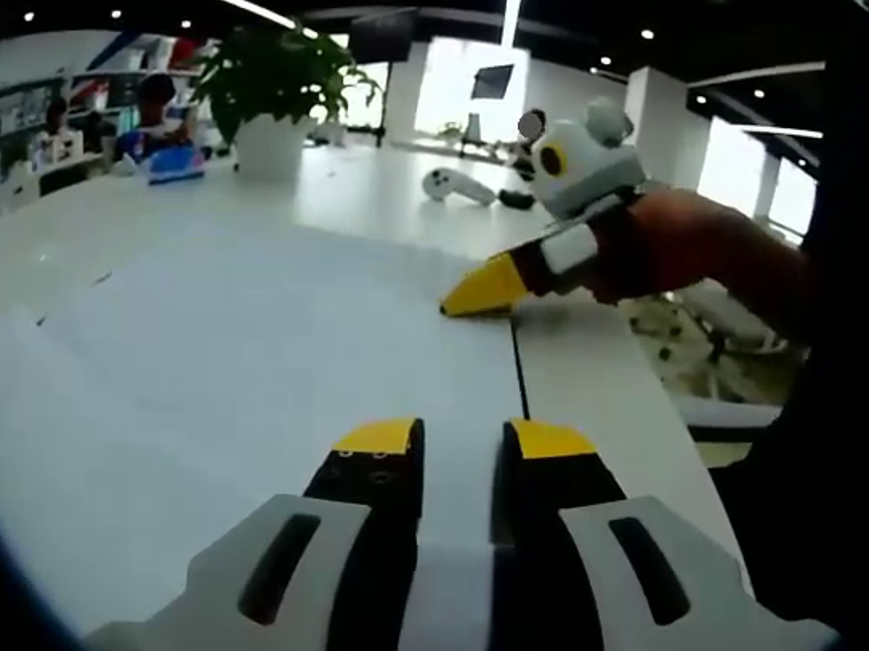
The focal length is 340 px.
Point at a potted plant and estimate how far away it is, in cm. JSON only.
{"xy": [266, 79], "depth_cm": 43.4}
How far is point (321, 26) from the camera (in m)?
3.98
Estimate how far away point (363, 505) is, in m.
0.06
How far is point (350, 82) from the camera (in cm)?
57.3
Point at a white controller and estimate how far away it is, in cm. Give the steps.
Location: (440, 183)
Edges: (424, 182), (488, 188)
Span in the image = sqrt((488 - 424)**2 + (188 - 182)**2) = 64 px
Physical span ~ 11.3 cm
Distance = focal length * physical span / span in the image = 340 * 11.3 / 64 = 60.0 cm
